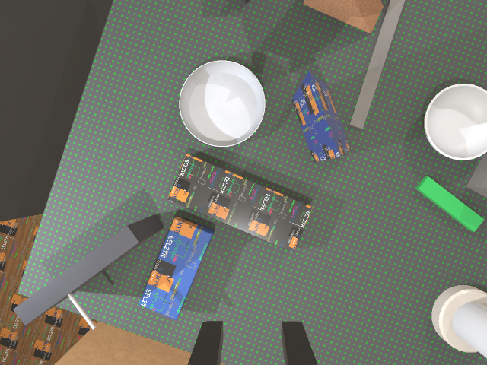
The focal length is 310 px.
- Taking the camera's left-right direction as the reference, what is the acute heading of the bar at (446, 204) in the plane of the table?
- 38°.
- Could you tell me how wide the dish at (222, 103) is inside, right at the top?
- 11.6 centimetres.
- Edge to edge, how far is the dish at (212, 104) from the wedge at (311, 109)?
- 4.0 centimetres.
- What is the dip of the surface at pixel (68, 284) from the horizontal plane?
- 0°.
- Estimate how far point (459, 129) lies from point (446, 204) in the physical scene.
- 10.8 centimetres.
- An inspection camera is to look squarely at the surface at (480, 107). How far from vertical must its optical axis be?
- 44°.
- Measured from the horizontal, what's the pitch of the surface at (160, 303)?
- 0°.
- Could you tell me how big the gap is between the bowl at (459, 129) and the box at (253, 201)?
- 18.2 centimetres.
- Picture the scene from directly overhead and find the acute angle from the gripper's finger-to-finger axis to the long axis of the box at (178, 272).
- 67°.
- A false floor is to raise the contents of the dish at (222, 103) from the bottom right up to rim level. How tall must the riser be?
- 2.2 centimetres.
